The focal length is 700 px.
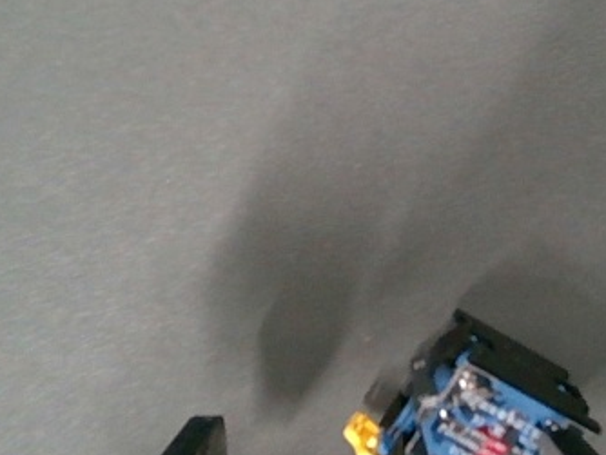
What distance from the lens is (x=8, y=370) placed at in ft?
0.59

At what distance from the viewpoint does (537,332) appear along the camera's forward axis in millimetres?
162

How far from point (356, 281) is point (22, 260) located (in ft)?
0.25

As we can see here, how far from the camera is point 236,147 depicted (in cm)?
15.9

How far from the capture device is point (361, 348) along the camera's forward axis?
168mm

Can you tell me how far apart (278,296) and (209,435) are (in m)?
0.03

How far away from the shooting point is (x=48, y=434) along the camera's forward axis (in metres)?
0.18

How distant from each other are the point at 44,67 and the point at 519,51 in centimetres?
10.2

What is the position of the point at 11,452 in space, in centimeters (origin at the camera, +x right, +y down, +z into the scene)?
(-7.0, 5.5, 18.5)

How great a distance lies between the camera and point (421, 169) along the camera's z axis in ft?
0.51

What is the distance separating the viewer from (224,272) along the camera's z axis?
16.7 cm

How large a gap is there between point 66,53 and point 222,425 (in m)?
0.09

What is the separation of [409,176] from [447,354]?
4.0cm

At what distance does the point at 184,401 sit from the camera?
0.18 meters

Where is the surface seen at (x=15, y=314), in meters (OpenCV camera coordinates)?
(-0.065, 0.020, 0.175)

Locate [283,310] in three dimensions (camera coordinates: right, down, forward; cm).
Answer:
(-0.4, 1.9, 16.8)

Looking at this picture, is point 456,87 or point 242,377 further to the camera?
point 242,377

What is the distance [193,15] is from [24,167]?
0.167 feet

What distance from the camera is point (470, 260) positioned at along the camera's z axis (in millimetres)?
159

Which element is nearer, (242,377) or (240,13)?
(240,13)
